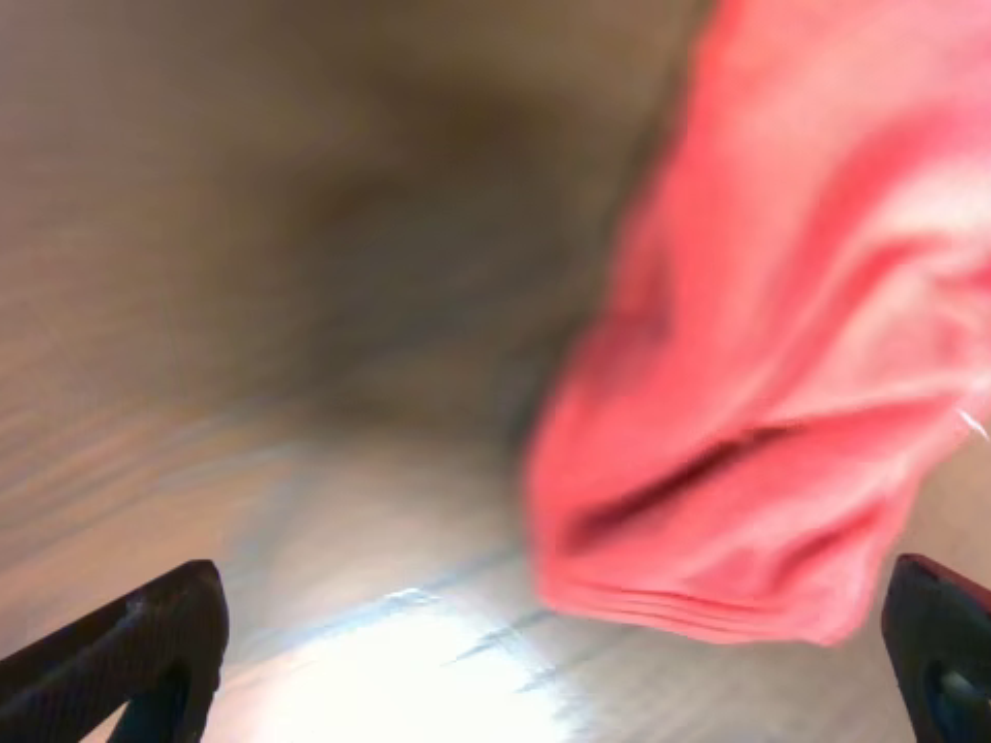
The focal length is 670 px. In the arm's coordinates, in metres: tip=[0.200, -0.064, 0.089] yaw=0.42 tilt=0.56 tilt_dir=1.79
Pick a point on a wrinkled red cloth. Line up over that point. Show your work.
Wrinkled red cloth: at (923, 209)
Spot straight below the gripper: (507, 530)
Offset right in the picture ≈ 0.135 m
Offset up in the picture ≈ 0.102 m
Picture right, in the arm's axes = (cos(yaw), sin(yaw)) = (cos(0.42), sin(0.42)) = (0.913, 0.408)
Picture up, in the arm's axes = (-sin(yaw), cos(yaw)) = (-0.408, 0.913)
Move = offset right * picture right + offset up * picture up = 0.135 * (0.913, 0.408) + 0.102 * (-0.408, 0.913) = (0.082, 0.148) m
Target = tip + move = (0.200, -0.064) + (0.082, 0.148) = (0.282, 0.084) m
Distance to move = sqrt(0.082^2 + 0.148^2) = 0.169 m
Already lined up (within 0.02 m)? 0.169 >= 0.02, so no
